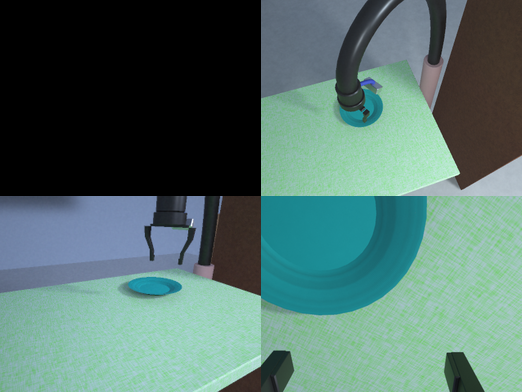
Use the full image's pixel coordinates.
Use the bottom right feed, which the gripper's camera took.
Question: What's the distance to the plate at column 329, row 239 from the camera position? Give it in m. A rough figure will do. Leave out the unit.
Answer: 0.19

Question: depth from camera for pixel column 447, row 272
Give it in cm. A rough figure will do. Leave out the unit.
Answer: 20

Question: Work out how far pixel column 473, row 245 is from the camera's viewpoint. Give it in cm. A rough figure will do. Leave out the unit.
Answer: 19

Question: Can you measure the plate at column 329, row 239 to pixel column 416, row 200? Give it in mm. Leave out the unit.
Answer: 77

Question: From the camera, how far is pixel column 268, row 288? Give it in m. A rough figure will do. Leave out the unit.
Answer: 0.20

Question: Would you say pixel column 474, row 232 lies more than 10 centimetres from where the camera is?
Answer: yes

